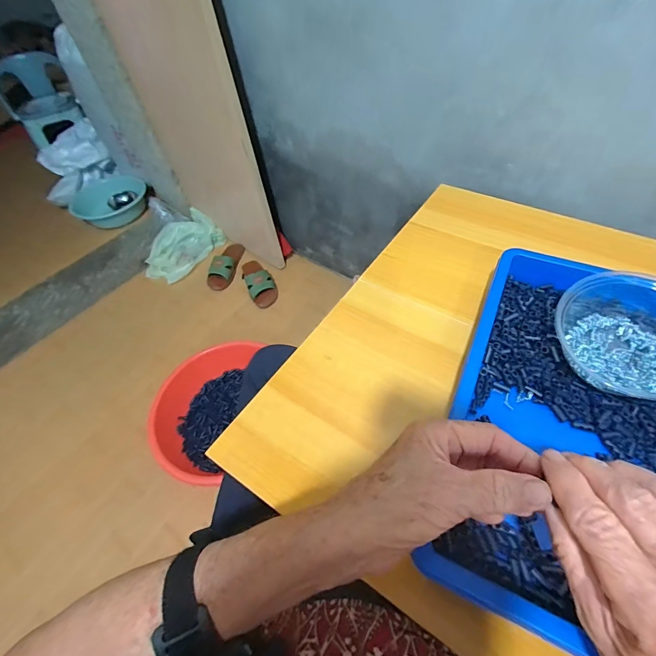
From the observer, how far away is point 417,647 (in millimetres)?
257

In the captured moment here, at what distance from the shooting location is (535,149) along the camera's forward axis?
1.857ft

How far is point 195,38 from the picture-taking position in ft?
2.383

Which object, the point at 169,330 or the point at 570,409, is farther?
the point at 169,330

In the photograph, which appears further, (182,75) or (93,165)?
(93,165)

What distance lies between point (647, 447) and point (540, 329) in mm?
146

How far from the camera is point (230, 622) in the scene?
8.33 inches

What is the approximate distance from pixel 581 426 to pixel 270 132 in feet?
3.319

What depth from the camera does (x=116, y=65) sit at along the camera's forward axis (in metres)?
1.037

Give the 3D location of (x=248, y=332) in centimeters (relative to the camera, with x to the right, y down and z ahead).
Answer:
(-25.7, 1.3, 116.6)

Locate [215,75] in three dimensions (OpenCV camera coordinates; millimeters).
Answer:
(-246, -555, 776)

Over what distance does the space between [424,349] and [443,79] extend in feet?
1.565

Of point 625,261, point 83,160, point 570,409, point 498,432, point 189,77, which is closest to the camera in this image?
point 498,432

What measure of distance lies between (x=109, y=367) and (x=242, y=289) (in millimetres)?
446

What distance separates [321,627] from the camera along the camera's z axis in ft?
0.887

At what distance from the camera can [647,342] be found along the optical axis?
36.6cm

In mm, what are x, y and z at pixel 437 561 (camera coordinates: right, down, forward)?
(78, 166, 257)

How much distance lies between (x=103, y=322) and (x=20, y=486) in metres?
0.448

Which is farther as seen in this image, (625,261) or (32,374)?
(32,374)

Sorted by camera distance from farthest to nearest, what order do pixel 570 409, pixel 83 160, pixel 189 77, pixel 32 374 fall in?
pixel 83 160 > pixel 32 374 > pixel 189 77 > pixel 570 409

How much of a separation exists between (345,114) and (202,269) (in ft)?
2.425

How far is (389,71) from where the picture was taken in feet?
2.037

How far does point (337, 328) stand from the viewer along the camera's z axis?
45.3 cm
